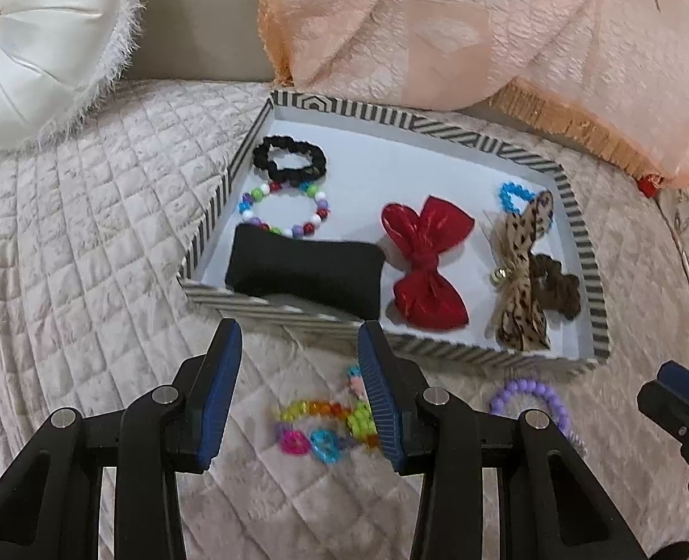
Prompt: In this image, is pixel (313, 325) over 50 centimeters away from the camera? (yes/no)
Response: no

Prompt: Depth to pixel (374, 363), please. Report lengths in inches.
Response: Around 4.0 inches.

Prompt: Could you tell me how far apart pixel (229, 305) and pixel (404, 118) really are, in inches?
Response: Around 9.8 inches.

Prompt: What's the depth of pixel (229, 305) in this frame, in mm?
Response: Around 222 millimeters.

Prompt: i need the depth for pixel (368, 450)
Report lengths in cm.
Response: Estimated at 20.2 centimeters.

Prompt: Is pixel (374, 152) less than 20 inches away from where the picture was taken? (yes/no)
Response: yes

